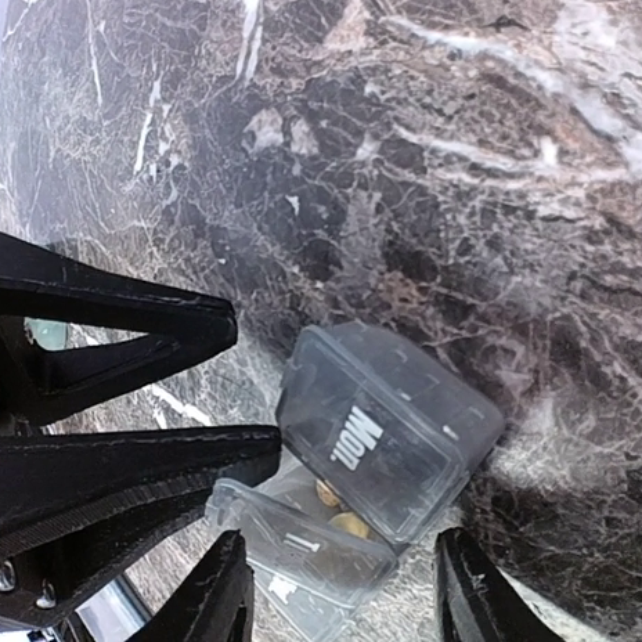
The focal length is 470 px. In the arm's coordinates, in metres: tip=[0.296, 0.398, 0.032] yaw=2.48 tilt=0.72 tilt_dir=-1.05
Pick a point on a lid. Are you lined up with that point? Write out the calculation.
Lid: at (317, 572)
Spot straight below the gripper: (344, 551)
Error right in the picture ~ 0.003 m
Error up in the picture ~ 0.002 m
Picture right, in the arm's axes = (cos(yaw), sin(yaw)) = (cos(2.48), sin(2.48)) = (-0.789, 0.614)
Picture up, in the arm's axes = (-sin(yaw), cos(yaw)) = (-0.614, -0.789)
Move = error right * picture right + error up * picture up = 0.003 * (-0.789, 0.614) + 0.002 * (-0.614, -0.789) = (-0.004, 0.000) m
Goal = tip + move = (0.296, 0.398) + (-0.004, 0.000) = (0.292, 0.398) m
Length of the move = sqrt((-0.004)**2 + 0.000**2) = 0.004 m
Lined up (within 0.02 m)? 0.004 < 0.02, so yes
